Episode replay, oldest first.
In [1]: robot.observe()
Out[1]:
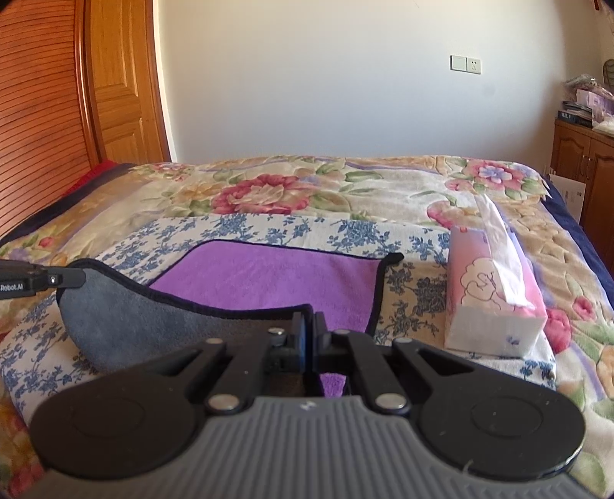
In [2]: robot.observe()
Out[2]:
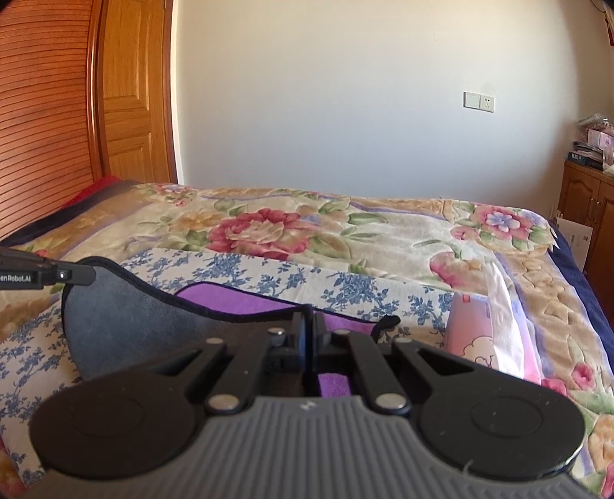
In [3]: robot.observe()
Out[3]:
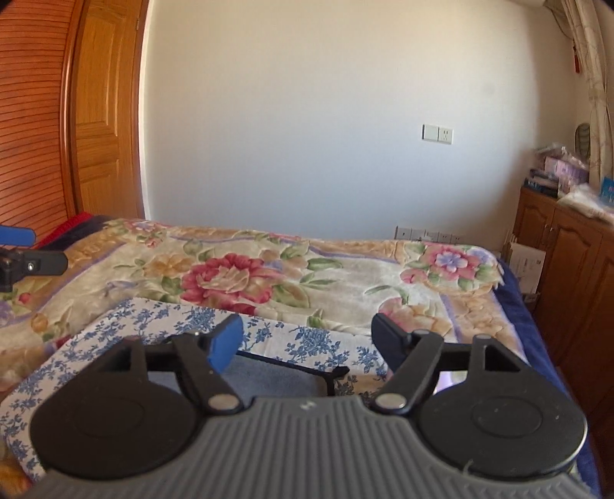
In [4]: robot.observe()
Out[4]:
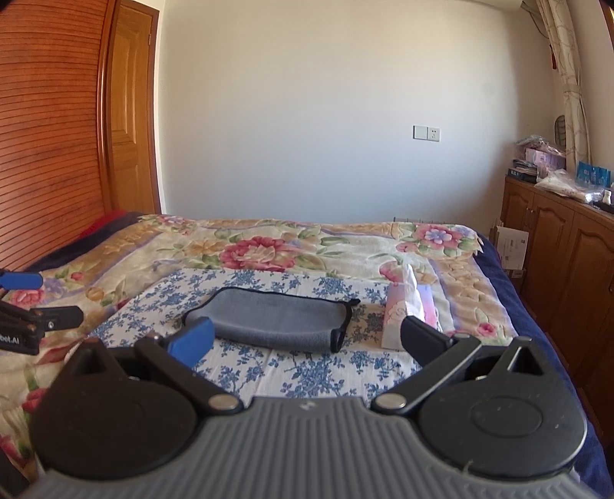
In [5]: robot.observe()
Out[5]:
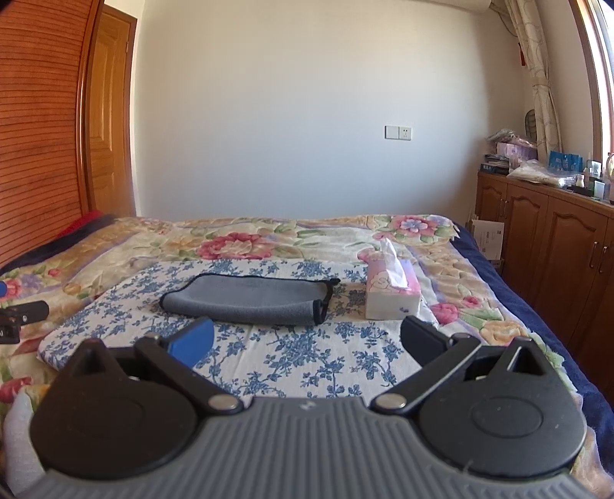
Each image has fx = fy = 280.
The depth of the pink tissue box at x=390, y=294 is 43 cm.
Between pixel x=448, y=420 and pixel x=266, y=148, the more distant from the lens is pixel x=266, y=148.
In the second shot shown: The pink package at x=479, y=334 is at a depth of 21 cm.
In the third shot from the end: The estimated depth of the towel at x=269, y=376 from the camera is 39 cm.
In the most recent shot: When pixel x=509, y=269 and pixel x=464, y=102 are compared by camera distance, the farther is pixel x=464, y=102.
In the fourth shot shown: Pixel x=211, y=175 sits 188 cm from the camera.
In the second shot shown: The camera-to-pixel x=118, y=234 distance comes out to 62 cm.
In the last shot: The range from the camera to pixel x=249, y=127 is 168 cm.
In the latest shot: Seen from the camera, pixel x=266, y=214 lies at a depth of 187 cm.
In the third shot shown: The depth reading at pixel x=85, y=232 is 77 cm.
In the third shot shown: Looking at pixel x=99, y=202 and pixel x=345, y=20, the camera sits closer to pixel x=345, y=20.
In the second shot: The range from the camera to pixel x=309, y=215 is 72 cm.
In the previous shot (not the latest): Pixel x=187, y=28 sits 147 cm from the camera.
